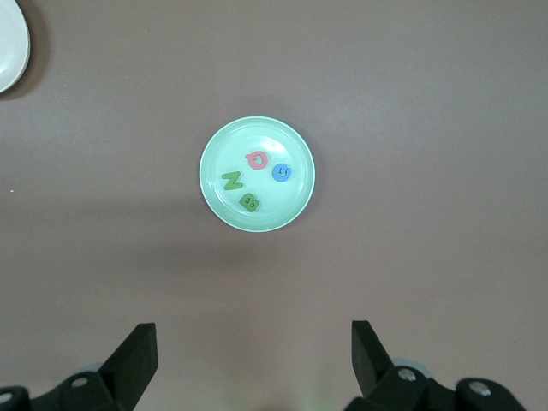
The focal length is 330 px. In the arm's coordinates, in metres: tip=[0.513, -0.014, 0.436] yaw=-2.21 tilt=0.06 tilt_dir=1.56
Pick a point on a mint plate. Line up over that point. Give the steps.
Mint plate: pixel (286, 208)
Spot straight below the gripper: (279, 203)
Gap right in the image ≈ 0.013 m
Gap up in the image ≈ -0.008 m
Image right, in the arm's axes = (cos(yaw), sin(yaw)) = (cos(-2.21), sin(-2.21)) = (-0.597, -0.803)
Image up, in the arm's axes = (-sin(yaw), cos(yaw)) = (0.803, -0.597)
Move = gap right · image right + gap up · image up = 0.013 · (-0.597, -0.803) + (-0.008) · (0.803, -0.597) = (-0.014, -0.006) m
Target = tip + move = (0.513, -0.014) + (-0.014, -0.006) = (0.499, -0.020) m
Length of the move = √((-0.014)² + (-0.006)²) = 0.015 m
Lined up to begin with (within 0.02 m)? 0.015 < 0.02, so yes
